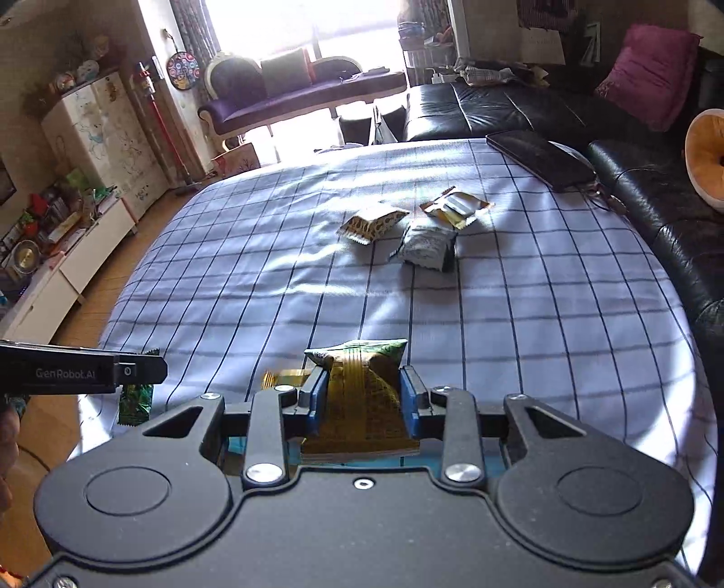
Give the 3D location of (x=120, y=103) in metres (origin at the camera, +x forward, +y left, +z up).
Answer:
(1.834, 1.954, 1.528)

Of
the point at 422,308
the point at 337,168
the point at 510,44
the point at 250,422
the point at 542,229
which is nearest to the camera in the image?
the point at 250,422

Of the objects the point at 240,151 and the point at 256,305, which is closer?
the point at 256,305

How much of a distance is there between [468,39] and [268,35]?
71.71 inches

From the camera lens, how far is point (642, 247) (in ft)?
0.86

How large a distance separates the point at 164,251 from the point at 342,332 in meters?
0.34

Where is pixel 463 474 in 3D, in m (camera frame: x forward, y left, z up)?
(0.055, -0.018, -0.034)

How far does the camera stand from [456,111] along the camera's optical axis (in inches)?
52.35

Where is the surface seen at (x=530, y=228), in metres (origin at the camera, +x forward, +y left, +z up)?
(0.312, -0.168, 0.068)

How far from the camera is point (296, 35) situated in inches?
90.18

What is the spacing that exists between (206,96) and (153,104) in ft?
1.89

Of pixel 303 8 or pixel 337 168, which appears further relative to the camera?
pixel 303 8

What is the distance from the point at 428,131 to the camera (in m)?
1.18

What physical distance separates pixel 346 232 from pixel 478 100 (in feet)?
4.81

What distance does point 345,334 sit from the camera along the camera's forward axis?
0.28 metres

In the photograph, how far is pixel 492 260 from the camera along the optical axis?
0.971ft

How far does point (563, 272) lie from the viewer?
0.878ft

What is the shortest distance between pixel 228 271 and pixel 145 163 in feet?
8.84

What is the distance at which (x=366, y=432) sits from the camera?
120 millimetres

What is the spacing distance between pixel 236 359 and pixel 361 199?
0.785 ft

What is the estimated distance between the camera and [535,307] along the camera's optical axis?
0.25m

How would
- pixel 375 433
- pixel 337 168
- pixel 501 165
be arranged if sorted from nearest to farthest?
pixel 375 433, pixel 501 165, pixel 337 168

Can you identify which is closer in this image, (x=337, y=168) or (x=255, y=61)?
(x=337, y=168)
